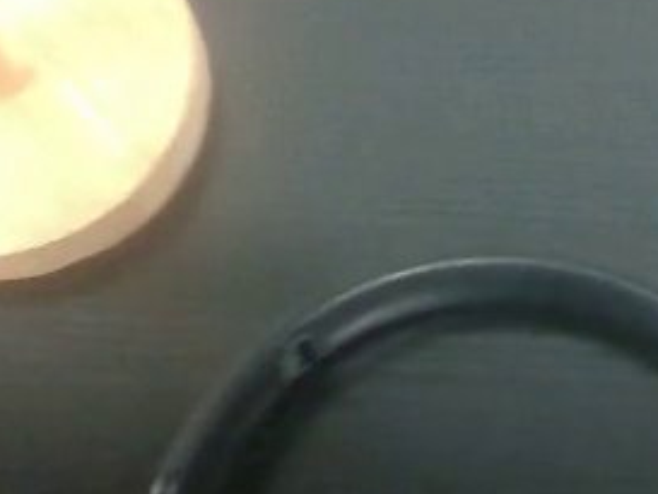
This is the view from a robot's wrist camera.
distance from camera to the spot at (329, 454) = 37.1 centimetres
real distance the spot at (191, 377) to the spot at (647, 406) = 11.8 centimetres
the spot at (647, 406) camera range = 36.9 centimetres
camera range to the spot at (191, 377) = 38.3 centimetres
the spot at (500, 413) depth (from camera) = 37.2 centimetres
